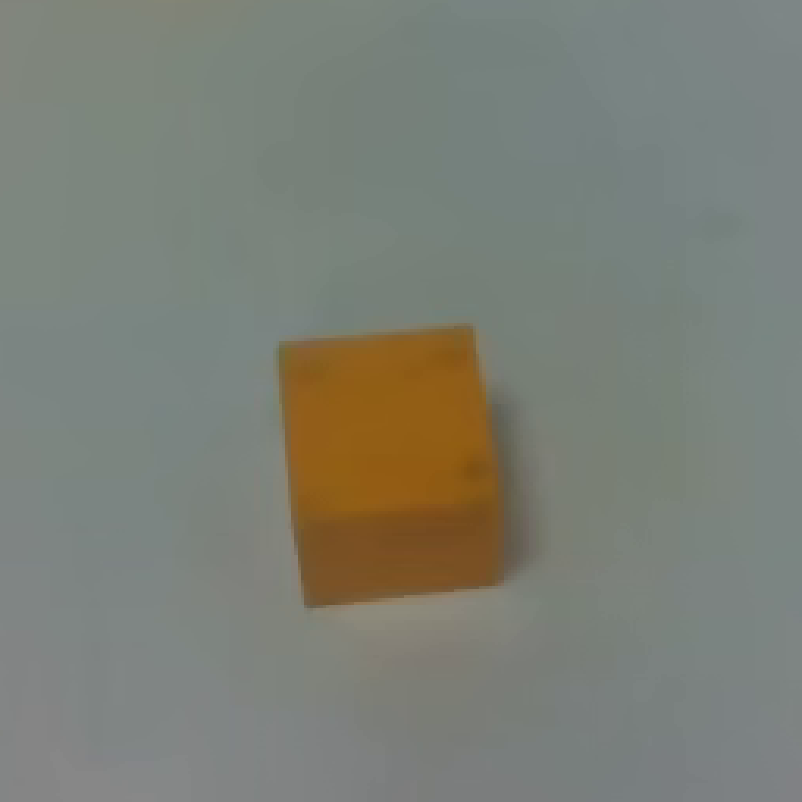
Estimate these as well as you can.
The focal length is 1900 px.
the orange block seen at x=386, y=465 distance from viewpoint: 35.8 cm
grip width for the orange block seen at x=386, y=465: 4.0 cm
